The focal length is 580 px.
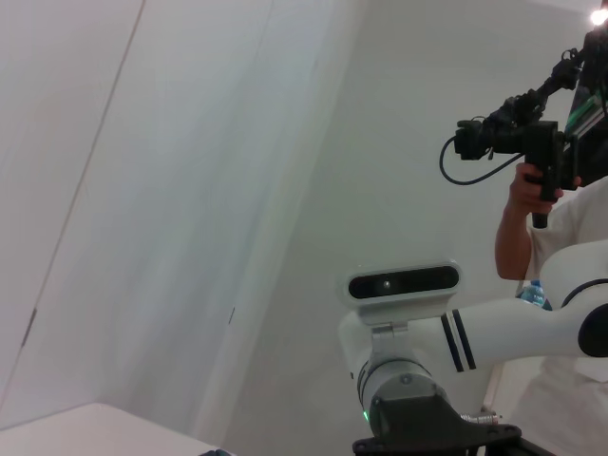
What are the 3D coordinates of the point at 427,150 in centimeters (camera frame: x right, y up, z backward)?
(36.4, 22.8, -164.2)

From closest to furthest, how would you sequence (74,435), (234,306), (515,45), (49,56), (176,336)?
(49,56)
(74,435)
(176,336)
(234,306)
(515,45)

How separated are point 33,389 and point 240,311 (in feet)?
2.477

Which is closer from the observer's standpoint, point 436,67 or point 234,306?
point 234,306

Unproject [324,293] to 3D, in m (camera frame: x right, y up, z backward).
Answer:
(0.076, -0.181, -1.672)

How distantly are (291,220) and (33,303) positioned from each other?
3.365 feet

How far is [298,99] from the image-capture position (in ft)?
4.345

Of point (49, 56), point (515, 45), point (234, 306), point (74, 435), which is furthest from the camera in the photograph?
point (515, 45)

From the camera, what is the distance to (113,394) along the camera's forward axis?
90.2 cm

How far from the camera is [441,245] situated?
1.626 metres

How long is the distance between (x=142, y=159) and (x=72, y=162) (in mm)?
140

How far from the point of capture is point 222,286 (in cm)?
123.0

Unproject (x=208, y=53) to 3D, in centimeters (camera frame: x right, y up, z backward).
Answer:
(-13.0, 25.6, -84.0)

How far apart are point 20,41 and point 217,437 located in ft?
4.327

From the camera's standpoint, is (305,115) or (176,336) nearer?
(176,336)

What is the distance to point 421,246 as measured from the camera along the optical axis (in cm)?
163.5

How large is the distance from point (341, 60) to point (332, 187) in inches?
13.92

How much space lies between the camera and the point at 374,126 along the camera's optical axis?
5.471ft

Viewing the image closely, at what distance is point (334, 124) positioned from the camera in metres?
1.685

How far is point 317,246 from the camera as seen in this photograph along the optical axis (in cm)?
168.3

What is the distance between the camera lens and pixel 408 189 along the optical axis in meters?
1.646

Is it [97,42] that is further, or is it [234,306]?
[234,306]

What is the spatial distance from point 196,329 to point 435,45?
41.50 inches
